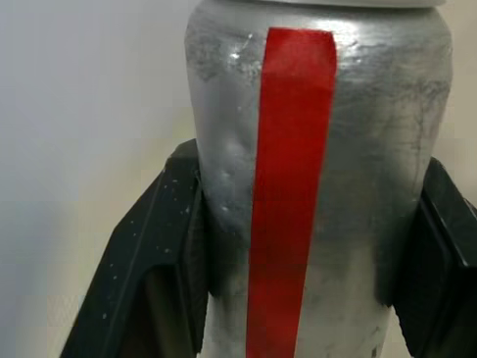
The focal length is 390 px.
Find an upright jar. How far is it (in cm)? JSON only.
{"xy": [319, 142], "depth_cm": 5.7}
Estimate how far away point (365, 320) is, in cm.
7.3
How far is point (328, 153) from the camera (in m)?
0.057
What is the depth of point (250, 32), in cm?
5.7
